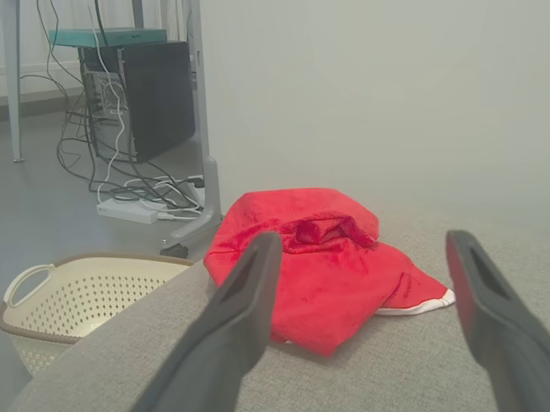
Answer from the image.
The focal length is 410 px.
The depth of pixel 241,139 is 1097mm.
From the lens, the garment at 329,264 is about 355mm away.
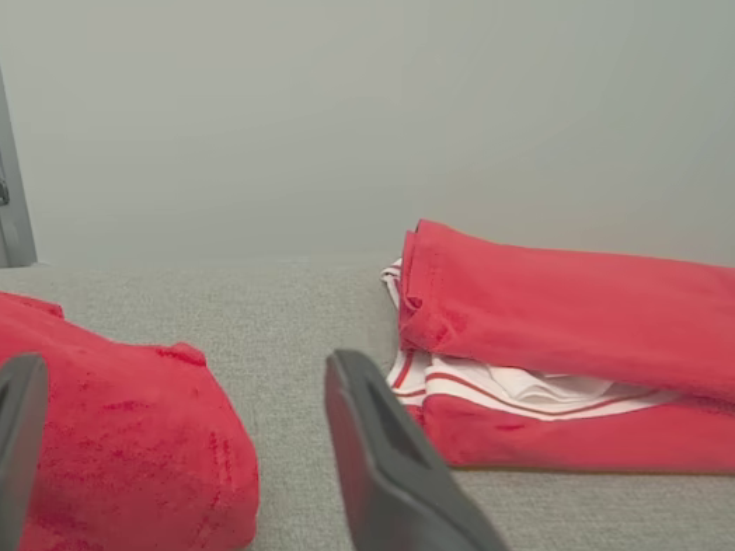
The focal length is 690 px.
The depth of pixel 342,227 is 796mm.
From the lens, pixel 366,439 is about 86mm away.
